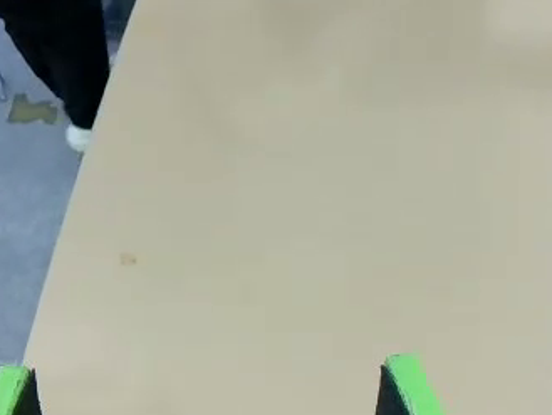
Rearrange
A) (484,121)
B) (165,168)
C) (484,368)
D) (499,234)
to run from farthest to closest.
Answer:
(165,168) → (484,121) → (499,234) → (484,368)

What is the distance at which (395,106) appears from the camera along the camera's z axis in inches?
27.76

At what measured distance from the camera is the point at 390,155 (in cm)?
68.6

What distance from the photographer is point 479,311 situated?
612mm

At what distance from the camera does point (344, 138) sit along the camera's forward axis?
701 millimetres

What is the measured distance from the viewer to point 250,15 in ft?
2.569

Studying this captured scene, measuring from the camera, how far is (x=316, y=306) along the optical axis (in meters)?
0.643

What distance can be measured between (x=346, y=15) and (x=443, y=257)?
0.334m

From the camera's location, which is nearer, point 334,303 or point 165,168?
point 334,303

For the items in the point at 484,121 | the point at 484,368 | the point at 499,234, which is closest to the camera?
the point at 484,368

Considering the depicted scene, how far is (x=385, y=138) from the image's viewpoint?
694 millimetres

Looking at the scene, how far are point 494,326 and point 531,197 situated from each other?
0.494 feet

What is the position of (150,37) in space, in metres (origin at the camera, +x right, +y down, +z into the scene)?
(-0.170, -0.233, 0.802)

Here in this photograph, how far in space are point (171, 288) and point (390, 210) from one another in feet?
0.847

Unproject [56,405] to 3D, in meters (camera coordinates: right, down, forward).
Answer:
(-0.252, 0.232, 0.651)

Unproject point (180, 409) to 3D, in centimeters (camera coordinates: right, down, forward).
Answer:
(-10.0, 21.8, 62.9)

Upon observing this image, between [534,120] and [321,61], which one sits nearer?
[534,120]

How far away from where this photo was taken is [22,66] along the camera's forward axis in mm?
1977

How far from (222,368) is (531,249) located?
0.358m

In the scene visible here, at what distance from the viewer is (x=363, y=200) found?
674 mm

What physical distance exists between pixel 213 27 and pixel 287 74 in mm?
130

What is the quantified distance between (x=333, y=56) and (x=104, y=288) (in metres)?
0.395

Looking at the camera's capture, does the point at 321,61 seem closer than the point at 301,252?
No
